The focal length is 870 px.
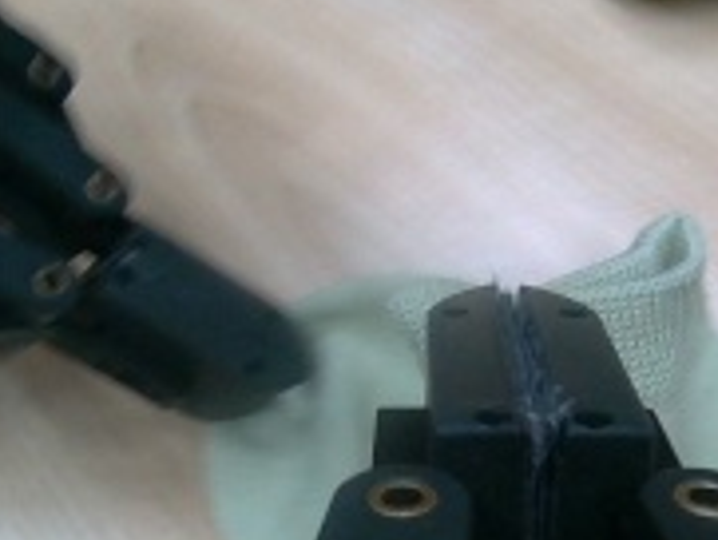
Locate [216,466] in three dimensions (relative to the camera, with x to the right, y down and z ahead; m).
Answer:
(-0.026, 0.037, 0.162)

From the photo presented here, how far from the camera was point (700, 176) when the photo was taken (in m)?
0.194

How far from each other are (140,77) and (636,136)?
12.5cm

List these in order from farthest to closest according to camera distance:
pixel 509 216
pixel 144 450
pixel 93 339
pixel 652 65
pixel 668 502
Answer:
pixel 652 65 > pixel 509 216 > pixel 144 450 > pixel 93 339 > pixel 668 502

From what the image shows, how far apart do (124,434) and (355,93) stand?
0.100 m

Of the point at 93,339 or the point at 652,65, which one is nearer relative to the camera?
the point at 93,339

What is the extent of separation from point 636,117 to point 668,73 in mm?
18

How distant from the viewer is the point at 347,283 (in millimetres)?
184

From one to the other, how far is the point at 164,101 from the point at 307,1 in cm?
4.9

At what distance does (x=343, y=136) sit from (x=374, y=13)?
4.5cm

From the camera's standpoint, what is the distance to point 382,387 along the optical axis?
0.167 meters

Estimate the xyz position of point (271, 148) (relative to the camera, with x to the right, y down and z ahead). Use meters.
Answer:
(-0.020, -0.029, 0.210)

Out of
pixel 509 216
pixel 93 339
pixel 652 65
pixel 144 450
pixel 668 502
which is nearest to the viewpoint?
pixel 668 502

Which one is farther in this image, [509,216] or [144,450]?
[509,216]

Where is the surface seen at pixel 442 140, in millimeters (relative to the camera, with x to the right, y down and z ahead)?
(20, -30, 206)

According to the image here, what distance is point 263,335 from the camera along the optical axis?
150mm

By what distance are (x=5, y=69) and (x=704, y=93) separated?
155 mm

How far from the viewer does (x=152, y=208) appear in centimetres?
20.2

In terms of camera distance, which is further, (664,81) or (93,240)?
(664,81)

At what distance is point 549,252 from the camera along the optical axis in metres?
0.185

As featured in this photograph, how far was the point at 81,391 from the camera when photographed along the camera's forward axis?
6.91 inches

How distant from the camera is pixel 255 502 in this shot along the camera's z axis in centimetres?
15.6

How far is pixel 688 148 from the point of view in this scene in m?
0.199
